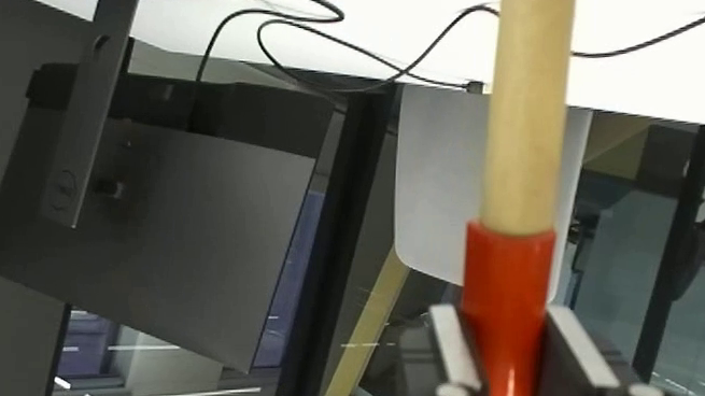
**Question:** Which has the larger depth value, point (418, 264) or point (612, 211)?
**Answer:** point (612, 211)

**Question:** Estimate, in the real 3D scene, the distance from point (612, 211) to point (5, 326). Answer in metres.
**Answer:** 4.13

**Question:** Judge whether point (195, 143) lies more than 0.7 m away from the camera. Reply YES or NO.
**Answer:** YES

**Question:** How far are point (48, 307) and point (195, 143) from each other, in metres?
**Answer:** 1.20

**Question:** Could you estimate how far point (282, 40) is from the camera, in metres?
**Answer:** 1.44

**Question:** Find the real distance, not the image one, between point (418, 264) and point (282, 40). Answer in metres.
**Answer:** 0.73

